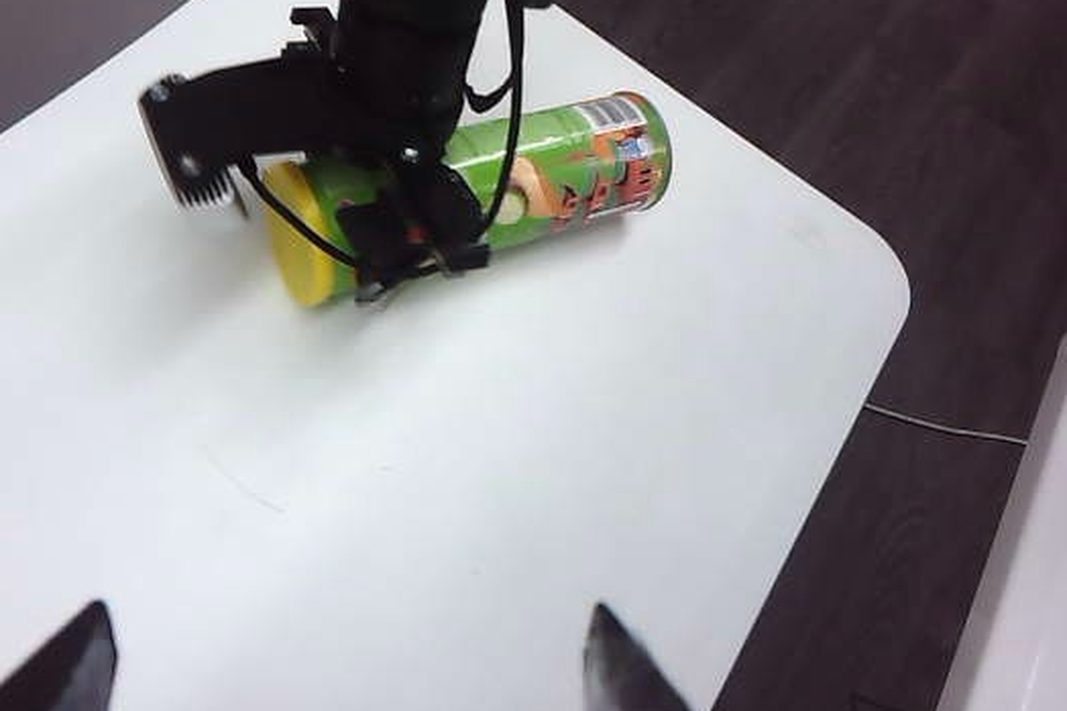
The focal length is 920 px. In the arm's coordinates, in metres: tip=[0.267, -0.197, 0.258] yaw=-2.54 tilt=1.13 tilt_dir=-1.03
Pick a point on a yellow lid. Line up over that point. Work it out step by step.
Yellow lid: at (296, 237)
Where the gripper would land: below the image
Error right in the image ≈ -0.023 m
Error up in the image ≈ 0.230 m
Image right, in the arm's axes = (cos(yaw), sin(yaw)) = (cos(-2.54), sin(-2.54)) = (-0.824, -0.566)
Image up, in the arm's axes = (-sin(yaw), cos(yaw)) = (0.566, -0.824)
Move = error right × image right + error up × image up = -0.023 × (-0.824, -0.566) + 0.230 × (0.566, -0.824) = (0.149, -0.177) m
Target = tip + move = (0.267, -0.197) + (0.149, -0.177) = (0.416, -0.374) m
Distance to move = √(0.149² + (-0.177)²) = 0.231 m
Lined up before the move (within 0.02 m)? 0.231 ≥ 0.02, so no
